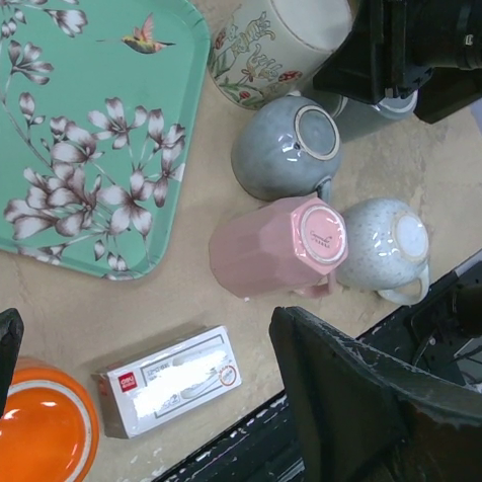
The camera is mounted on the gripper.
Of right or left, which half of the picture lacks the part of the tray at (x=30, y=165)?
Right.
Holding the cream mug at (x=284, y=31) still, which way must the gripper be shifted, left or right as the camera sees it, to end up at the cream mug at (x=284, y=31)?
Right.
If the cream mug at (x=284, y=31) is the target, is a leftward correction in the camera view the wrong move?
Yes.
